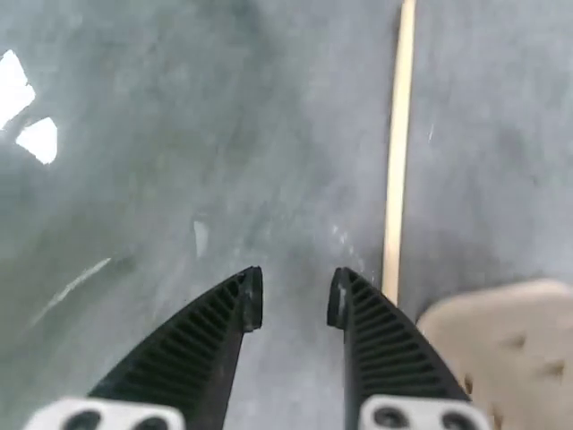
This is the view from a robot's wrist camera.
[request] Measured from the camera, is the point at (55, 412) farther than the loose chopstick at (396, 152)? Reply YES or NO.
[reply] NO
